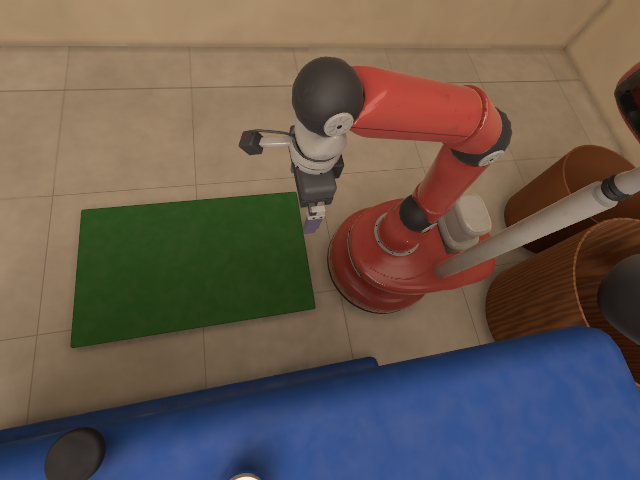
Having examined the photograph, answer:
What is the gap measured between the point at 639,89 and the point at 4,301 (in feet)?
6.122

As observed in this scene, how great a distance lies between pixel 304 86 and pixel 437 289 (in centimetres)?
89.3

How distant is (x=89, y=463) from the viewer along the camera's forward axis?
1.064 ft

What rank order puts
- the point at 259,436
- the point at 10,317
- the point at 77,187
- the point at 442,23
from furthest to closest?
the point at 442,23 → the point at 77,187 → the point at 10,317 → the point at 259,436

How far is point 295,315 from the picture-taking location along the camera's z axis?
4.361 ft

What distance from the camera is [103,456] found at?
0.335 m

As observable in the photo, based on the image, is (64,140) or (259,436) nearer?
(259,436)

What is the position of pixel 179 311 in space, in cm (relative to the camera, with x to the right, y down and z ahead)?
(-57.3, 29.1, 124.7)

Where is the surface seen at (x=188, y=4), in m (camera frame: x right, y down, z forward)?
(-0.665, -1.191, 1.546)

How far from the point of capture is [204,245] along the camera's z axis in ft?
4.439

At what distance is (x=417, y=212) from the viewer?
85.1 cm

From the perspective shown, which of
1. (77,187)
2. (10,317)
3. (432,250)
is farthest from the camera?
(77,187)

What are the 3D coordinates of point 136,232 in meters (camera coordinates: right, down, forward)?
(-0.798, -0.033, 1.330)

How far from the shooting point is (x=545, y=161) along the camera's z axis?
184.5 centimetres

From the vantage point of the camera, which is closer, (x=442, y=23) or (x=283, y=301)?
(x=283, y=301)

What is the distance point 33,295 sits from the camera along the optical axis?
1.211 meters

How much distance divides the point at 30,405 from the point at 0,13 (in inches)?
69.41

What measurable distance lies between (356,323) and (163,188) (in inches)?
42.94

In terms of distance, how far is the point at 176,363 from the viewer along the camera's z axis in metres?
1.202

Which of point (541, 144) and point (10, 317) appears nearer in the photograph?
point (10, 317)

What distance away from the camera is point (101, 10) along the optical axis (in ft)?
4.937

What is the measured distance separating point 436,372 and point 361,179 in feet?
4.179

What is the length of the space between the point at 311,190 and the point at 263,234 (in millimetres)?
1035
